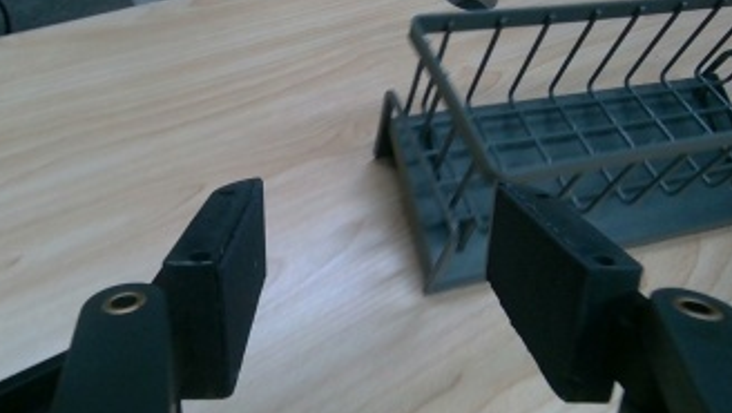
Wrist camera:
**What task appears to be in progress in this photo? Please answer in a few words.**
Robotic gripper approaching a rack

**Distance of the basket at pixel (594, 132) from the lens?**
Around 30.1 centimetres.

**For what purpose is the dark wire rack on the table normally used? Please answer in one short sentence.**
It is normally used for holding dishes while they drain and dry.

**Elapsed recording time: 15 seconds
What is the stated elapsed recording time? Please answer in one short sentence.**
The stated elapsed recording time is 15 seconds.

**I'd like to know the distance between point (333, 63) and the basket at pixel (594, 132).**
Around 17.6 centimetres.

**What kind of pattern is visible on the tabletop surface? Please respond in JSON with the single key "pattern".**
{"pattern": "wood grain"}

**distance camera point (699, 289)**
Around 28.7 centimetres.

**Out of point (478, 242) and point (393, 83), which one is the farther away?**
Point (393, 83).

